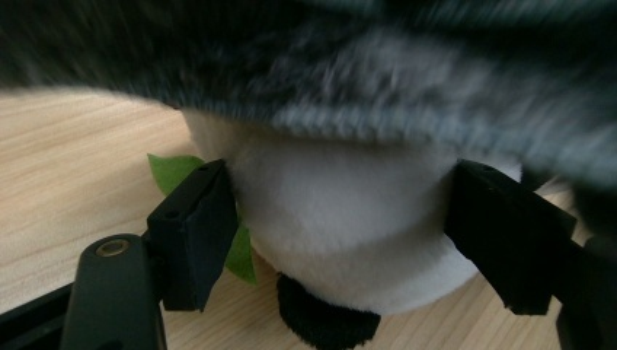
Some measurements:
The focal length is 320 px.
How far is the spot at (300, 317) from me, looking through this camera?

The range from the camera to the spot at (300, 317) is 10.9 centimetres.

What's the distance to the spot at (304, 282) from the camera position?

In camera coordinates, the spot at (304, 282) has a depth of 9.7 centimetres.

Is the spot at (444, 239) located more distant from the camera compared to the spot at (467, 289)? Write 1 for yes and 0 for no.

0

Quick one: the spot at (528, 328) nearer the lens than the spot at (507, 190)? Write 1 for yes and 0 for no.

0

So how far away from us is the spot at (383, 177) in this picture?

The spot at (383, 177) sits 7.7 centimetres from the camera.

